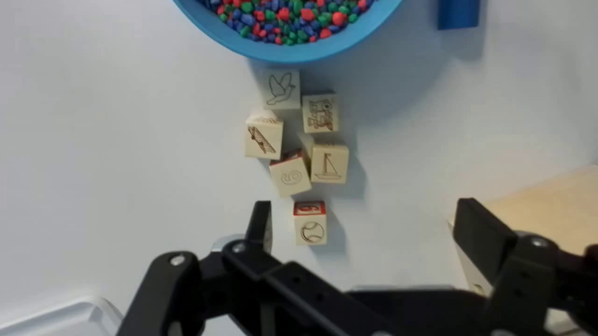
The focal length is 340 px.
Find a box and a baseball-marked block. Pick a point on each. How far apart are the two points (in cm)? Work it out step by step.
Box: pixel (555, 205), depth ≈ 32.2 cm
Baseball-marked block: pixel (311, 231), depth ≈ 30.9 cm
Difference across the image ≈ 23.0 cm
Depth difference = 32.2 - 30.9 = 1.3 cm
Straight-line distance = sqrt(difference across the image^2 + depth difference^2) = sqrt(23.0^2 + 1.3^2) = 23.0 cm
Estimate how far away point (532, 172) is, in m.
0.319
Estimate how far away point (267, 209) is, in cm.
14.6
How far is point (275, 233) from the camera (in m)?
0.346
